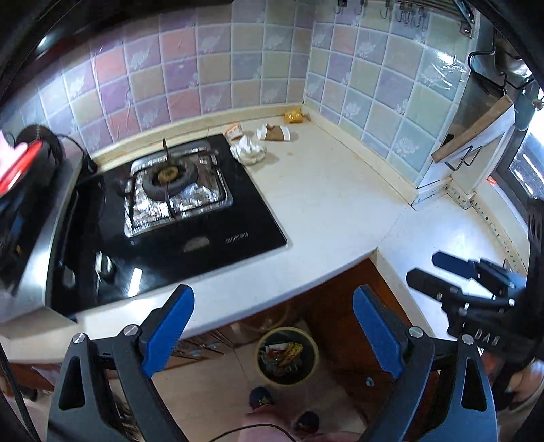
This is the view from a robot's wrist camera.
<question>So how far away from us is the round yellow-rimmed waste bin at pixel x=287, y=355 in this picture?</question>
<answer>76.3 centimetres</answer>
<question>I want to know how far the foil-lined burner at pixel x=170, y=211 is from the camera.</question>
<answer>31.5 centimetres</answer>
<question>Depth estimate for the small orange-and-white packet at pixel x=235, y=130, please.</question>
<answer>50.3 centimetres</answer>
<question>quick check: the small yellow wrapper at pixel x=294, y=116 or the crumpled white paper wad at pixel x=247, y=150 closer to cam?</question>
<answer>the crumpled white paper wad</answer>
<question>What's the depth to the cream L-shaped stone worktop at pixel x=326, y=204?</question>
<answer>39.7 centimetres</answer>
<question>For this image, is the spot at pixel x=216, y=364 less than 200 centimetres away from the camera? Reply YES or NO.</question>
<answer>YES</answer>
